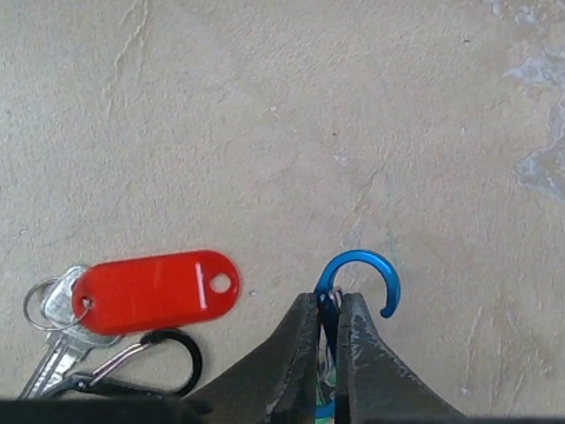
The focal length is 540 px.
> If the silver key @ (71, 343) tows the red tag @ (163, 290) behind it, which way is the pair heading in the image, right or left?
left
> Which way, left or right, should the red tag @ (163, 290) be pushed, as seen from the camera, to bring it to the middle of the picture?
right
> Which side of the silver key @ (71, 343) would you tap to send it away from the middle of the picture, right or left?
right
